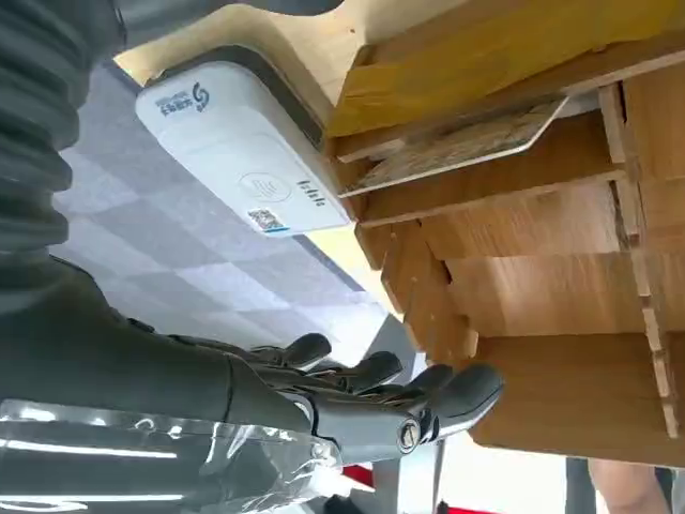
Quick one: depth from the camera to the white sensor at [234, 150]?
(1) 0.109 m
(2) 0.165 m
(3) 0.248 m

3

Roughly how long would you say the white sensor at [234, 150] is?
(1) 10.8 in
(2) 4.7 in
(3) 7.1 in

2

